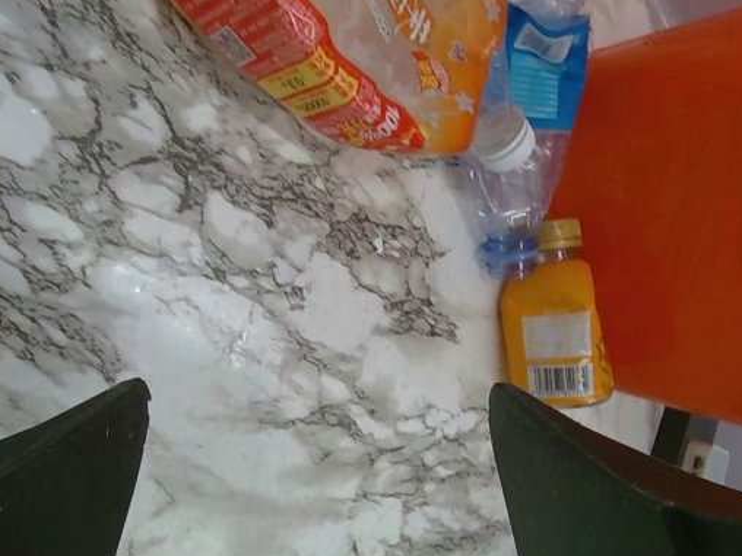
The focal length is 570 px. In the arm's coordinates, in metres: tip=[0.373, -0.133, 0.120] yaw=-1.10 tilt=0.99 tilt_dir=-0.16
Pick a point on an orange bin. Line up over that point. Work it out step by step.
Orange bin: pixel (684, 184)
Where the gripper would land: (149, 343)
Gap right in the image ≈ 0.271 m
Gap up in the image ≈ 0.073 m
Image right, in the arm's axes = (cos(yaw), sin(yaw)) = (cos(-1.10), sin(-1.10)) = (0.454, -0.891)
Image up, in the arm's axes = (-sin(yaw), cos(yaw)) = (0.891, 0.454)
Move = gap right × image right + gap up × image up = 0.271 × (0.454, -0.891) + 0.073 × (0.891, 0.454) = (0.188, -0.208) m
Target = tip + move = (0.373, -0.133) + (0.188, -0.208) = (0.561, -0.341) m
Distance to move = √(0.188² + (-0.208)²) = 0.280 m
Lined up to begin with (within 0.02 m)? 0.280 ≥ 0.02, so no
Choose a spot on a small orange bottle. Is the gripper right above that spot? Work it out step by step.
Small orange bottle: pixel (558, 358)
Where the gripper would land: (149, 343)
Gap right in the image ≈ 0.232 m
Gap up in the image ≈ -0.028 m
Image right, in the arm's axes = (cos(yaw), sin(yaw)) = (cos(-1.10), sin(-1.10)) = (0.454, -0.891)
Image up, in the arm's axes = (-sin(yaw), cos(yaw)) = (0.891, 0.454)
Move = gap right × image right + gap up × image up = 0.232 × (0.454, -0.891) + (-0.028) × (0.891, 0.454) = (0.080, -0.219) m
Target = tip + move = (0.373, -0.133) + (0.080, -0.219) = (0.453, -0.352) m
Distance to move = √(0.080² + (-0.219)²) = 0.233 m
Lined up (within 0.02 m)? 0.233 ≥ 0.02, so no
